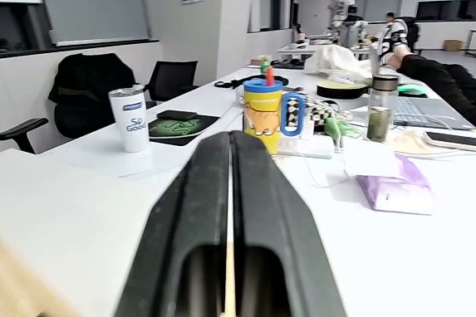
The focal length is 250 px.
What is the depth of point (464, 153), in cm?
62.5
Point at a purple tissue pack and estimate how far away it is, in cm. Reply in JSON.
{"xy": [408, 194], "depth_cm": 43.6}
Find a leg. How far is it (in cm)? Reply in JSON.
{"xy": [438, 80], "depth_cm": 127.6}
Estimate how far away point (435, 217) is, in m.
0.433
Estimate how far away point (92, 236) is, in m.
0.424
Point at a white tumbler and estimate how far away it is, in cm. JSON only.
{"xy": [128, 101], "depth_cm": 66.0}
